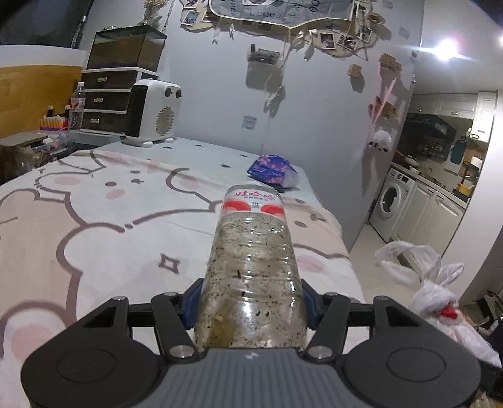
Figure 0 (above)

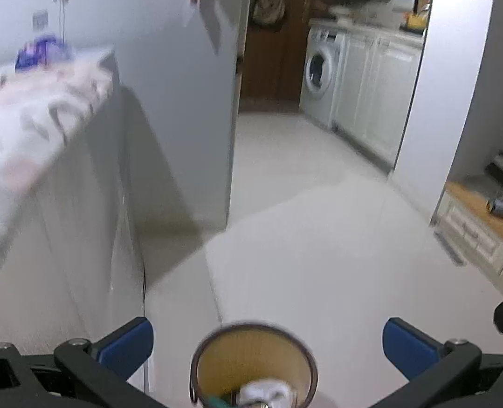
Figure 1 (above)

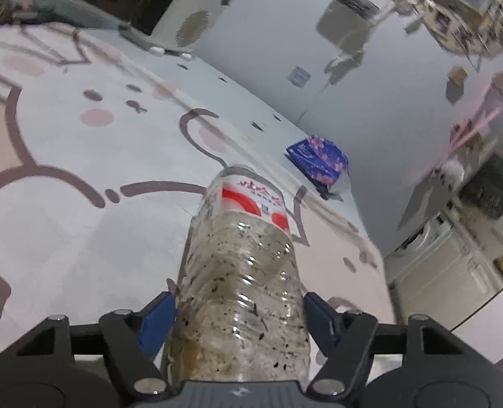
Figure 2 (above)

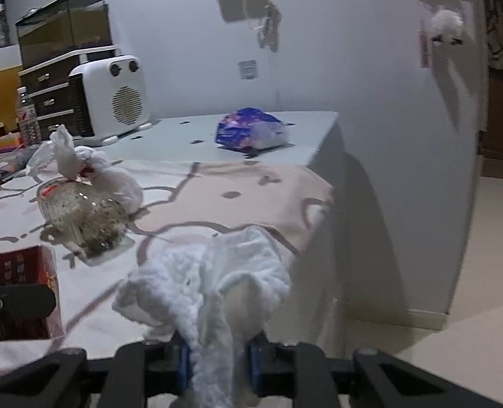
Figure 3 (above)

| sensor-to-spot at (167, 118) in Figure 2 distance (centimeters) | 36.0 |
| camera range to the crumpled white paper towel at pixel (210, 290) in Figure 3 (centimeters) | 11.4 |
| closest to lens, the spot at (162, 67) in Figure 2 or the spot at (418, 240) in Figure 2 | spot at (162, 67) in Figure 2 |
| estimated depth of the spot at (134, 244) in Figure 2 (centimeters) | 18.8 |
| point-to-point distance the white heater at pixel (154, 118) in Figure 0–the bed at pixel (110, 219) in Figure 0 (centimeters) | 54.7 |
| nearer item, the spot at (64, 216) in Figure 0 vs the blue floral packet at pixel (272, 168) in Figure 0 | spot at (64, 216) in Figure 0 |
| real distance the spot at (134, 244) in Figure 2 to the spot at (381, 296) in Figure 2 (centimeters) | 32.7 |
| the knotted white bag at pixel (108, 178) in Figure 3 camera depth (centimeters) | 43.0 |
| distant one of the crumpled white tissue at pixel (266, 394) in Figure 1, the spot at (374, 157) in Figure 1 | spot at (374, 157) in Figure 1 |
